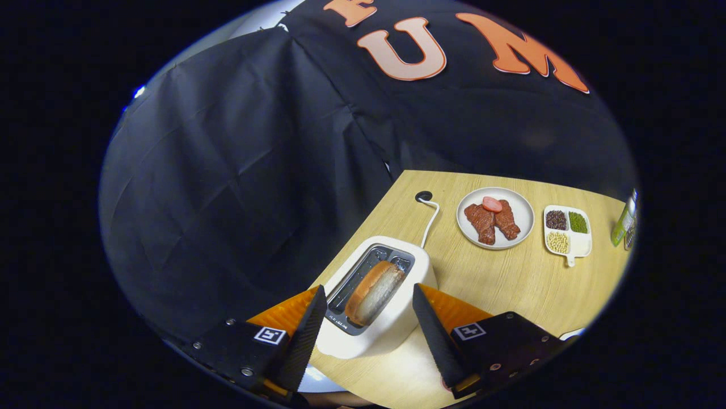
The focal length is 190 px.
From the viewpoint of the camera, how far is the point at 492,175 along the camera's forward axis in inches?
24.68

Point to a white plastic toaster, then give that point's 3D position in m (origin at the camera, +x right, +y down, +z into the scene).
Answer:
(391, 318), at (0.026, 0.139, 0.179)

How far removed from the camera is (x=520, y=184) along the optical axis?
0.429 metres

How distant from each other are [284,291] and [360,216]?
63.7 cm

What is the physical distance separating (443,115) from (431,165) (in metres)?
0.316

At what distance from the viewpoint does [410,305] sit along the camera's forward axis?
0.637 ft

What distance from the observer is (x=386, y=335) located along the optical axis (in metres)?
0.177

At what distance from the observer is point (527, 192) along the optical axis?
39.6 cm

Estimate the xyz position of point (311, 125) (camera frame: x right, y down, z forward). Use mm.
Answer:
(-274, -476, 776)

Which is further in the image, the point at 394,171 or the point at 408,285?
the point at 394,171

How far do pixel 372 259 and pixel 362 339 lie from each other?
0.131 meters

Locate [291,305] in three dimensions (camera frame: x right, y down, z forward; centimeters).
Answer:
(-5.1, 7.0, 10.0)

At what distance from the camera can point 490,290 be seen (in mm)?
279

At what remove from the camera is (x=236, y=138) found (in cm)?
54.8

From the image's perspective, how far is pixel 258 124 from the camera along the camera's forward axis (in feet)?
1.968

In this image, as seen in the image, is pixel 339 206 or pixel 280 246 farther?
pixel 339 206

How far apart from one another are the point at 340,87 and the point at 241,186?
2.372ft

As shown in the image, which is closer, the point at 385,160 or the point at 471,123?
the point at 471,123
